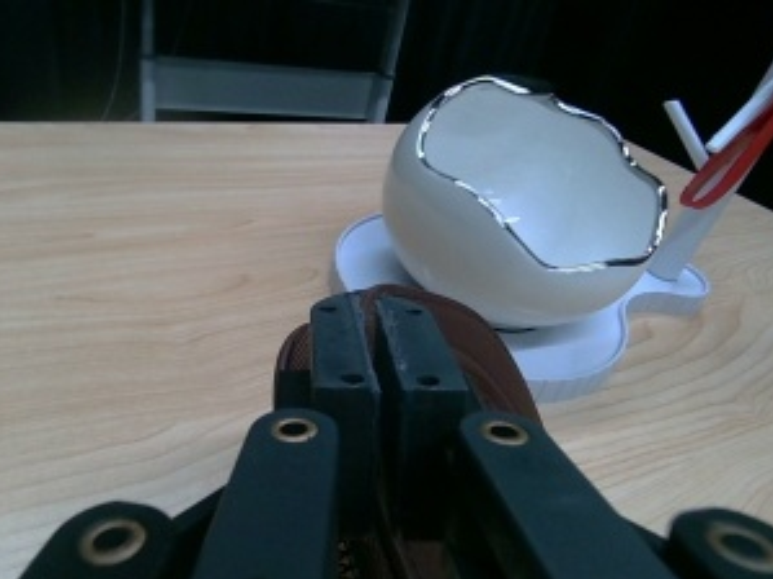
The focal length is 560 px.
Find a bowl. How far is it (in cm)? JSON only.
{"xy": [526, 208], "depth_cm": 33.7}
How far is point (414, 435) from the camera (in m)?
0.079
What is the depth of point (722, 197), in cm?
32.5
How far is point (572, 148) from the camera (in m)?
0.312
